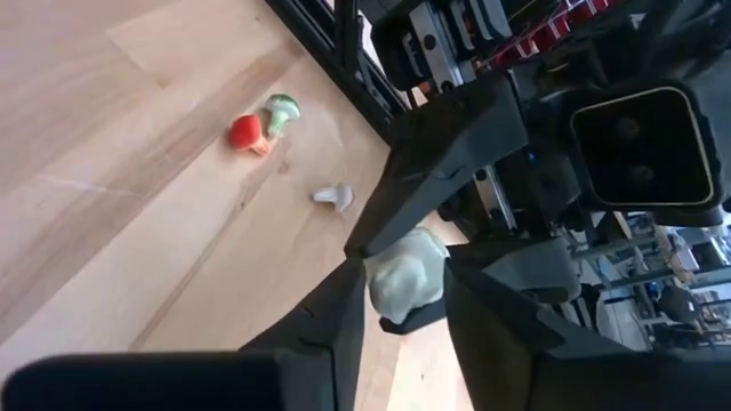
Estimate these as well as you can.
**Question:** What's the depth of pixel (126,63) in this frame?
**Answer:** 0.239 metres

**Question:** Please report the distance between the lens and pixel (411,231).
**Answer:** 0.129 metres

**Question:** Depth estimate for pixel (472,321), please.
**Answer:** 0.081 metres

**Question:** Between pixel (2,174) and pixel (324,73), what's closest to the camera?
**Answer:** pixel (2,174)

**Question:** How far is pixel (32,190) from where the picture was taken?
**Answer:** 0.180 metres

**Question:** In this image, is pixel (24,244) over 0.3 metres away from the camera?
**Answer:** no

